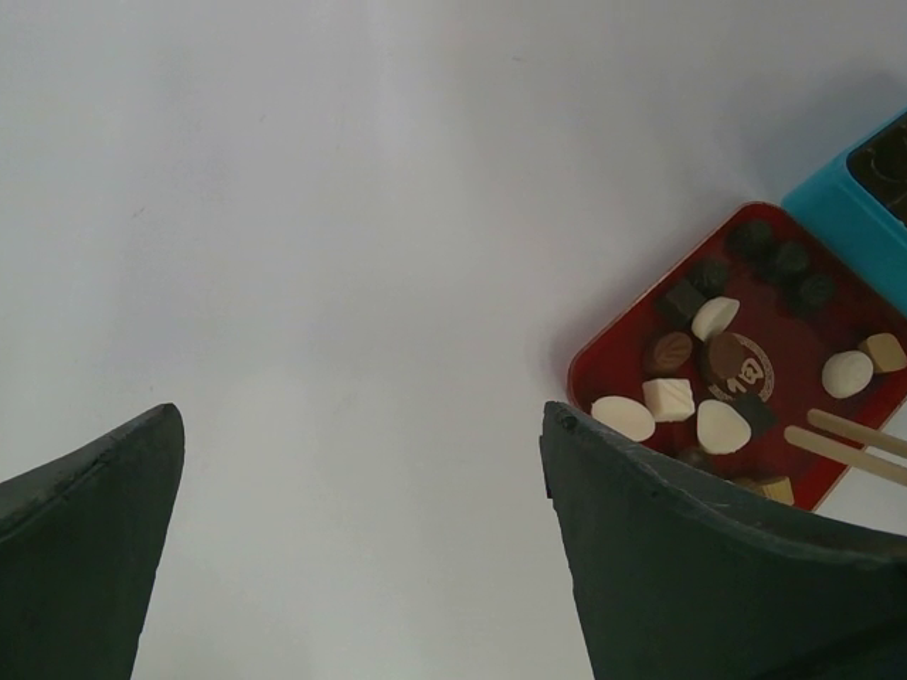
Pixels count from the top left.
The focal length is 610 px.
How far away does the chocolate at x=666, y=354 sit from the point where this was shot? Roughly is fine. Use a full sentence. The distance from the camera to the chocolate at x=666, y=354 comes out to 404mm.
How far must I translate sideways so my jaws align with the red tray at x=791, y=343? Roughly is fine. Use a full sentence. The left/right gap between the gripper fingers and the red tray measures 306mm right.
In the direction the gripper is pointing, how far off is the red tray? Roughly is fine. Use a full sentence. For the fingertips to be even with the red tray, the arm must advance 192mm.
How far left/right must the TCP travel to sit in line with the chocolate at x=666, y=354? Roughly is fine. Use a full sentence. In the left-right direction, the chocolate at x=666, y=354 is displaced from the claw by 202mm right.
